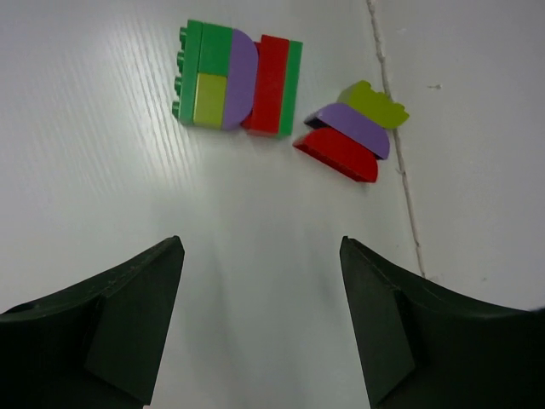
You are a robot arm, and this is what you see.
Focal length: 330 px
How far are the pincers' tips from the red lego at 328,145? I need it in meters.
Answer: 0.116 meters
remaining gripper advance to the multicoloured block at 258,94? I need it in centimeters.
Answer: 11.9 centimeters
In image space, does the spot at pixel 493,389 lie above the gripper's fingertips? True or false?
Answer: false
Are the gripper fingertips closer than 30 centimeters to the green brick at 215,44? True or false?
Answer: true
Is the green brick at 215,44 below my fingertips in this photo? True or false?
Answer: false
